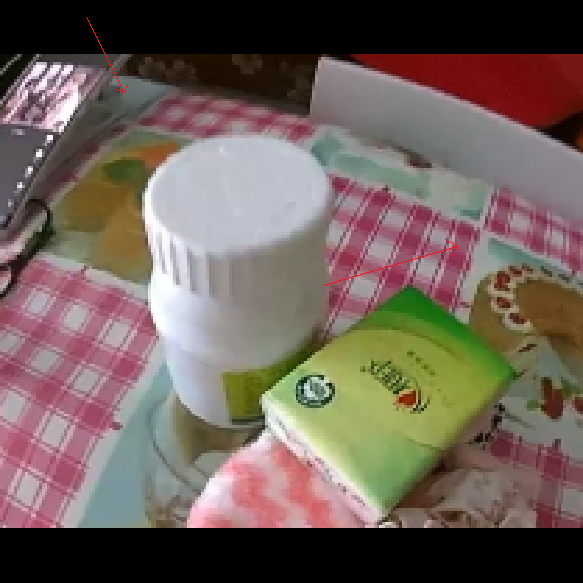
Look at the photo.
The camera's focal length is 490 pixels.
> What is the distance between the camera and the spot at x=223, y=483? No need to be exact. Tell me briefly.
The camera sees the spot at x=223, y=483 at a depth of 133mm.
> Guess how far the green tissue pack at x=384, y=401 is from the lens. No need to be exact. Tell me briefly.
Seen from the camera, the green tissue pack at x=384, y=401 lies at a depth of 127mm.
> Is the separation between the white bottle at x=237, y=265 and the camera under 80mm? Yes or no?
No.
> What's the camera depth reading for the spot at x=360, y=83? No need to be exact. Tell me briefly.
Looking through the camera, the spot at x=360, y=83 is about 351mm away.
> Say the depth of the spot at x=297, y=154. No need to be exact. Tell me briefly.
In camera coordinates, the spot at x=297, y=154 has a depth of 135mm.
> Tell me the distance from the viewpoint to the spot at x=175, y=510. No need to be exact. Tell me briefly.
In this image, the depth of the spot at x=175, y=510 is roughly 165mm.
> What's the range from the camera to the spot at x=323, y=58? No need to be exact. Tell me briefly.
The spot at x=323, y=58 is at a depth of 353mm.
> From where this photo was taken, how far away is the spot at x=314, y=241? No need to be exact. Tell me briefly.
From where the picture was taken, the spot at x=314, y=241 is about 125mm away.
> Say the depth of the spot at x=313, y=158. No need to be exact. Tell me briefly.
From the viewpoint of this photo, the spot at x=313, y=158 is 135mm away.
